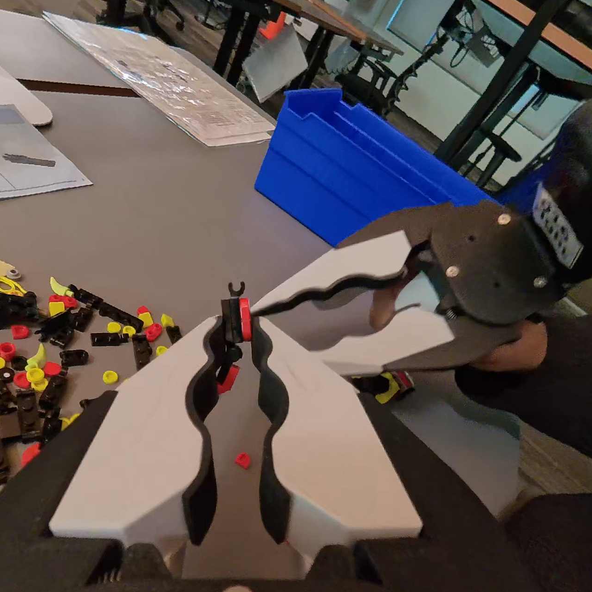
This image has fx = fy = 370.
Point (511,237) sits 22.9 cm from the camera.
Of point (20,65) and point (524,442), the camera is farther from point (524,442).
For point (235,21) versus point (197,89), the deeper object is point (235,21).
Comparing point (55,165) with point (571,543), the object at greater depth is point (55,165).
